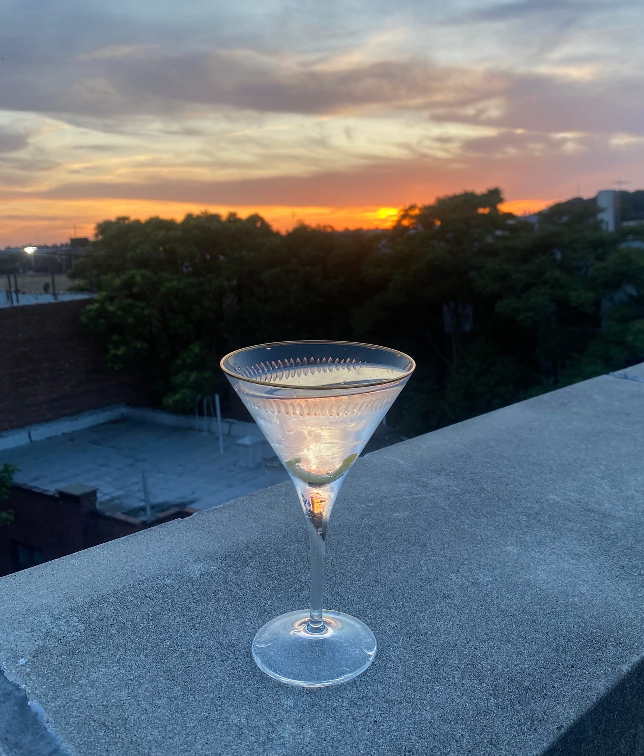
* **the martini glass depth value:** 535 mm.
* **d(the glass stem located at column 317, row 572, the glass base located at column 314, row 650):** 48 mm.
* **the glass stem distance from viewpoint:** 560 mm.
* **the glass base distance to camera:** 573 mm.
